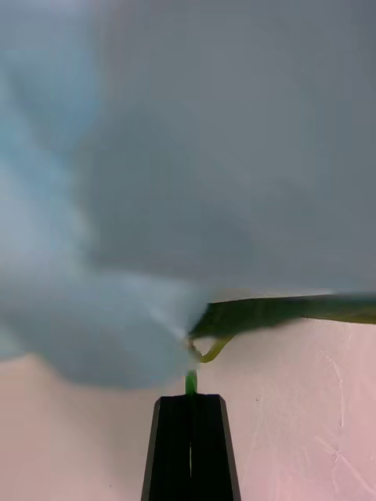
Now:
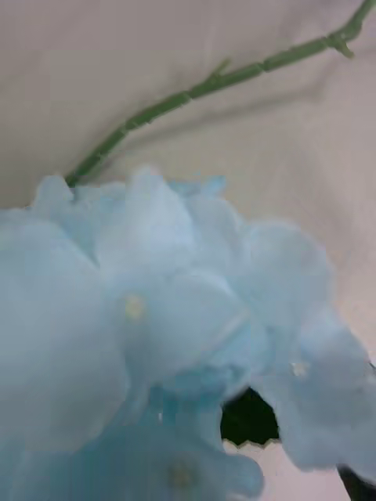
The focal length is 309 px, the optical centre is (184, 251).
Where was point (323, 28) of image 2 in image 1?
out of view
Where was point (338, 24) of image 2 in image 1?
out of view
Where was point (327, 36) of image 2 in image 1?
out of view
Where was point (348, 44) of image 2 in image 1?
out of view
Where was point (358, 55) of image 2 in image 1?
out of view
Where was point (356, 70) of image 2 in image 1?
out of view
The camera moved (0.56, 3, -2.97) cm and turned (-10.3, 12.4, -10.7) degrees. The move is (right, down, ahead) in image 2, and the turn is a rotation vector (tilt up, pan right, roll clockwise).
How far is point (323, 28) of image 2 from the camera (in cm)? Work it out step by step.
Match in image 1: out of view, so can't triangulate
Depth by eye: about 15.3 cm
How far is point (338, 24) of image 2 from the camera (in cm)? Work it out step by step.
Match in image 1: out of view, so can't triangulate
Depth by eye: about 15.3 cm
